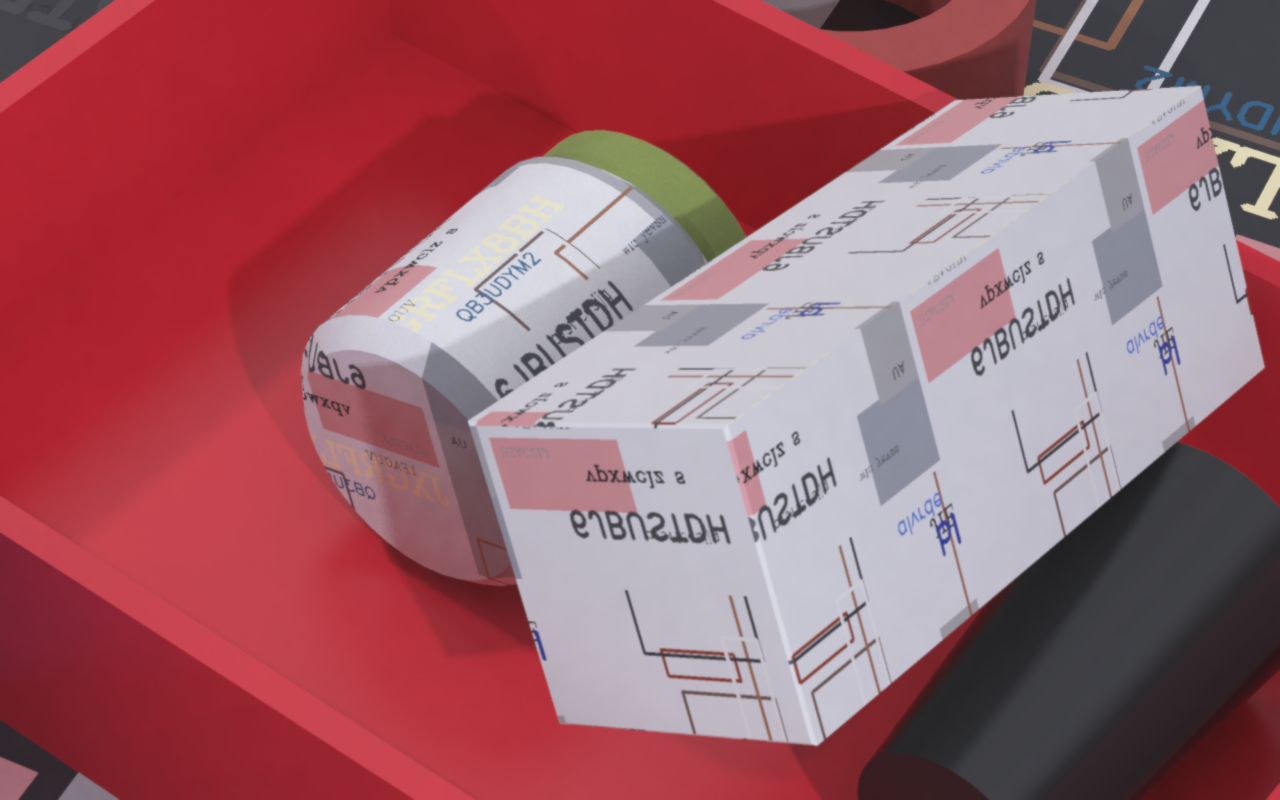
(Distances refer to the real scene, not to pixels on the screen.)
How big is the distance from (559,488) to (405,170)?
0.267 metres

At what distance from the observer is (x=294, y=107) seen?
1.035m

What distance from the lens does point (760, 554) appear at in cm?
74.1

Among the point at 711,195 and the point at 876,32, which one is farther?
the point at 876,32

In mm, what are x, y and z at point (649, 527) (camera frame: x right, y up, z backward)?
(2, -26, -757)

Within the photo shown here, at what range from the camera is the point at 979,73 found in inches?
39.37

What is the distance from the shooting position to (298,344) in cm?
96.9

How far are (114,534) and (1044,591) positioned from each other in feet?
0.791

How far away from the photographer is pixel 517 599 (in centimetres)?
90.9

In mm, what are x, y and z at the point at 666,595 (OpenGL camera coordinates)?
(6, -41, -762)

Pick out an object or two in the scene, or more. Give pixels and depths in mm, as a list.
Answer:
- jar [493, 331]: 863 mm

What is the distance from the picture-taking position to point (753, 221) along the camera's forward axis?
100.3 centimetres

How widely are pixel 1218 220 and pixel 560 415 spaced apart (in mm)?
195

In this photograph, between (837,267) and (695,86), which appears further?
(695,86)

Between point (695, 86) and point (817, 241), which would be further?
point (695, 86)

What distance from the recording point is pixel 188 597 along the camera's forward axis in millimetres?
906

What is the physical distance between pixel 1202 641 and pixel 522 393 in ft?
0.560

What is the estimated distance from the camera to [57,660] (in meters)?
0.843
